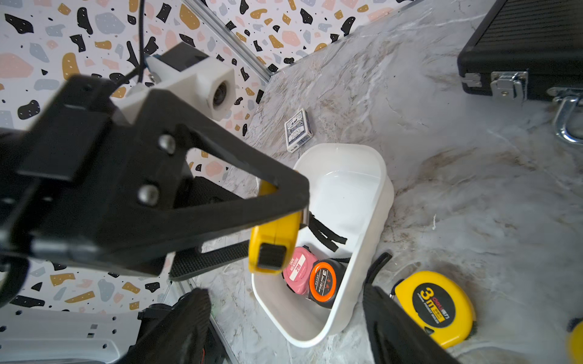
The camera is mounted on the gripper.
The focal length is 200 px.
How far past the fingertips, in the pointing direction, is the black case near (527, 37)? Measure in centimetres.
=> 16.6
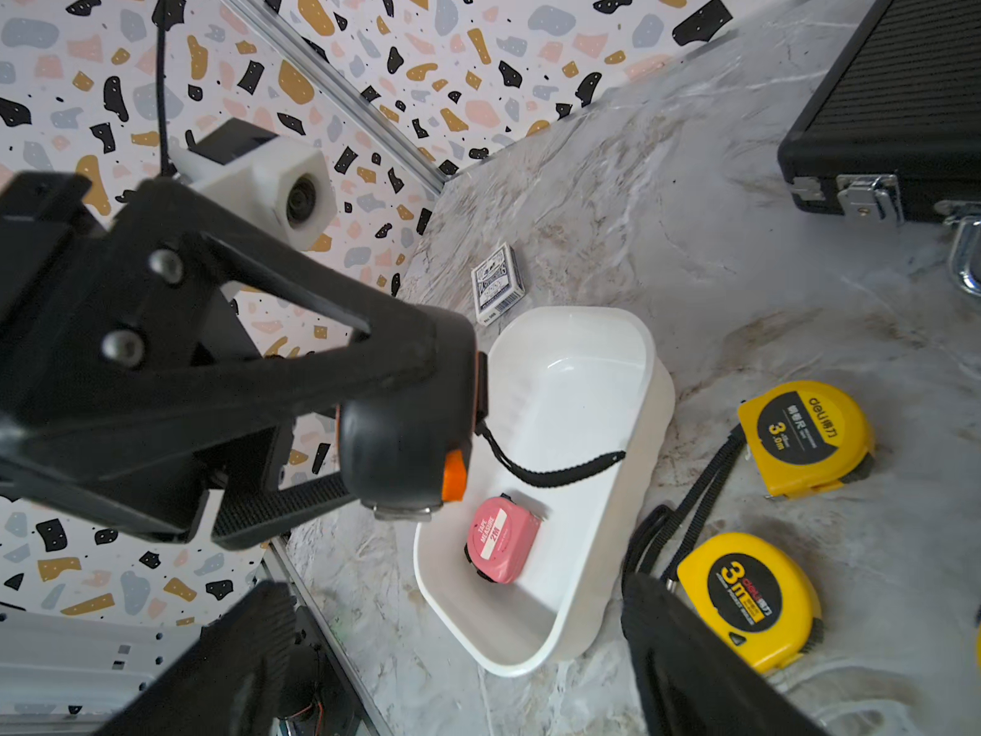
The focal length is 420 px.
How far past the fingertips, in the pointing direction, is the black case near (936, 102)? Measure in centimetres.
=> 18.4
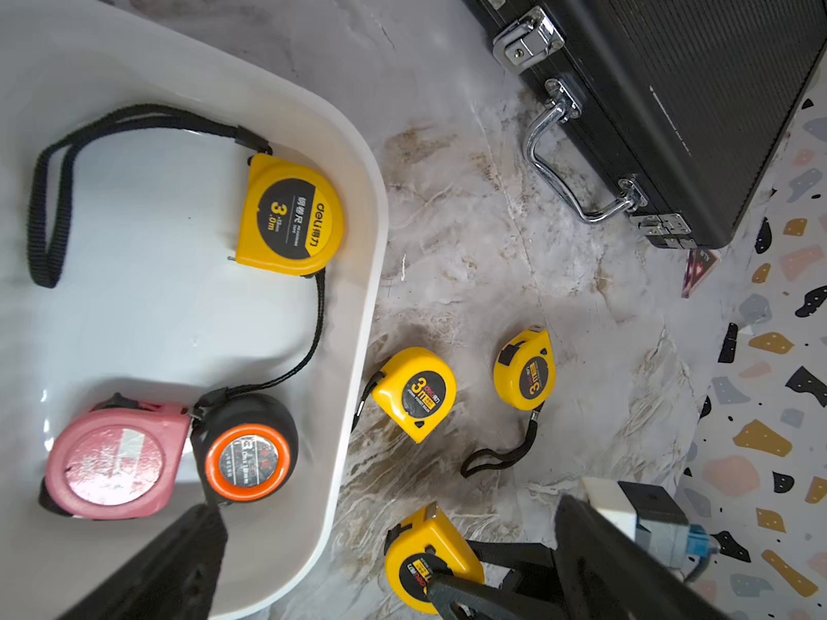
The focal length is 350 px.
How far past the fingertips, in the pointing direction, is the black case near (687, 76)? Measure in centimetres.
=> 21.7
